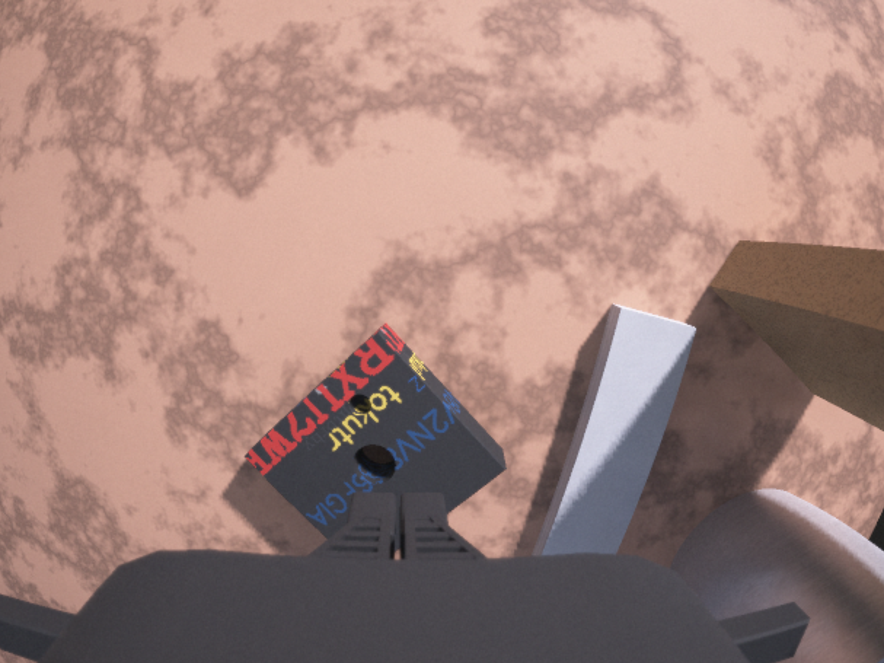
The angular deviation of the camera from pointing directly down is 10°.
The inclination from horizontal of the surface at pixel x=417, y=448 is 0°.
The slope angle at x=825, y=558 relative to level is 87°.
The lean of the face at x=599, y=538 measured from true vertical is 90°.
